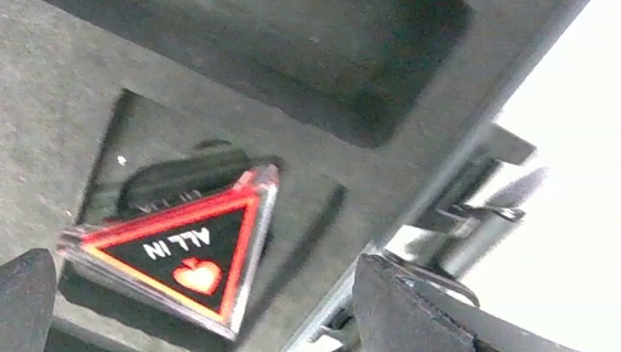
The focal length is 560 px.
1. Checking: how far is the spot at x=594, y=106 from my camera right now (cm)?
19.4
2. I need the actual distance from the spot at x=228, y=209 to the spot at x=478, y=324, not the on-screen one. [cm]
8.2
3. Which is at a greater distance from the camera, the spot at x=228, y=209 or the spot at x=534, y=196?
spot at x=534, y=196
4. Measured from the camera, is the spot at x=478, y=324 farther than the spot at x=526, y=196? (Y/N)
N
